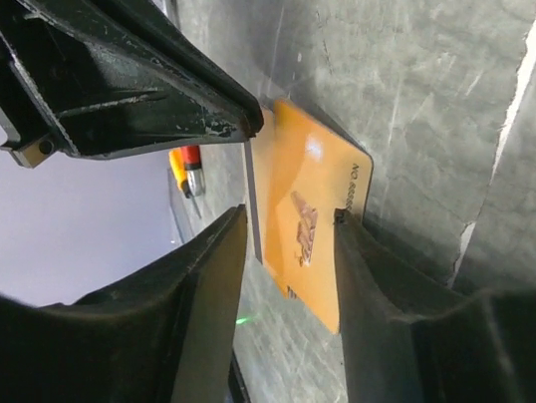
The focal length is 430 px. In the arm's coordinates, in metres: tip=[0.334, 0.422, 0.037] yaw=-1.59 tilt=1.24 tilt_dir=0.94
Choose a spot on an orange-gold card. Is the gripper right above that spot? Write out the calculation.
Orange-gold card: at (322, 168)
Spot straight below the gripper: (343, 206)
Offset right in the image ≈ -0.011 m
Offset up in the image ≈ 0.011 m
Image right, in the arm's axes = (cos(yaw), sin(yaw)) = (cos(-1.59), sin(-1.59)) = (-0.019, -1.000)
Image up, in the arm's axes = (-sin(yaw), cos(yaw)) = (1.000, -0.019)
Move = offset right × image right + offset up × image up = -0.011 × (-0.019, -1.000) + 0.011 × (1.000, -0.019) = (0.011, 0.011) m
Target = tip + move = (0.334, 0.422) + (0.011, 0.011) = (0.345, 0.433) m
Length of the move = √(0.011² + 0.011²) = 0.016 m
Lined up (within 0.02 m)? 0.016 < 0.02, so yes
